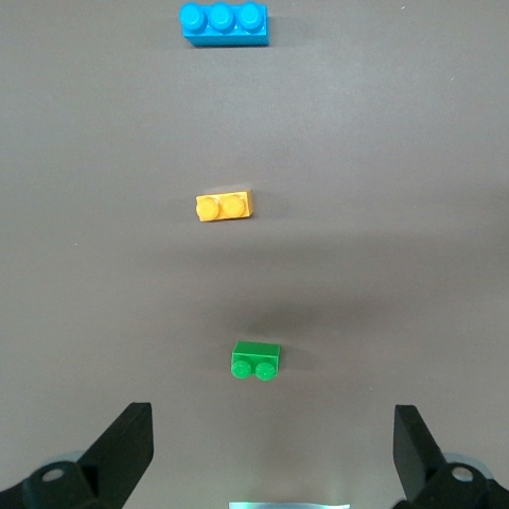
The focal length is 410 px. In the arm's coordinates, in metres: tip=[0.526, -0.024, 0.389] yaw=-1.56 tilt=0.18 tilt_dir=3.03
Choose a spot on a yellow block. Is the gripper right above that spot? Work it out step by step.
Yellow block: pixel (230, 206)
Where the gripper would land: (300, 225)
Gap right in the image ≈ -0.085 m
Gap up in the image ≈ 0.032 m
Image right, in the arm's axes = (cos(yaw), sin(yaw)) = (cos(-1.56), sin(-1.56)) = (0.011, -1.000)
Image up, in the arm's axes = (-sin(yaw), cos(yaw)) = (1.000, 0.011)
Move = gap right × image right + gap up × image up = -0.085 × (0.011, -1.000) + 0.032 × (1.000, 0.011) = (0.031, 0.085) m
Target = tip + move = (0.526, -0.024) + (0.031, 0.085) = (0.557, 0.061) m
Length of the move = √(0.031² + 0.085²) = 0.090 m
Lined up (within 0.02 m)? 0.090 ≥ 0.02, so no
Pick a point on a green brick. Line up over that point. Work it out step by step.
Green brick: pixel (251, 357)
Where the gripper would land: (300, 225)
Gap right in the image ≈ -0.067 m
Gap up in the image ≈ -0.171 m
Image right, in the arm's axes = (cos(yaw), sin(yaw)) = (cos(-1.56), sin(-1.56)) = (0.011, -1.000)
Image up, in the arm's axes = (-sin(yaw), cos(yaw)) = (1.000, 0.011)
Move = gap right × image right + gap up × image up = -0.067 × (0.011, -1.000) + (-0.171) × (1.000, 0.011) = (-0.172, 0.065) m
Target = tip + move = (0.526, -0.024) + (-0.172, 0.065) = (0.354, 0.041) m
Length of the move = √((-0.172)² + 0.065²) = 0.184 m
Already lined up (within 0.02 m)? 0.184 ≥ 0.02, so no
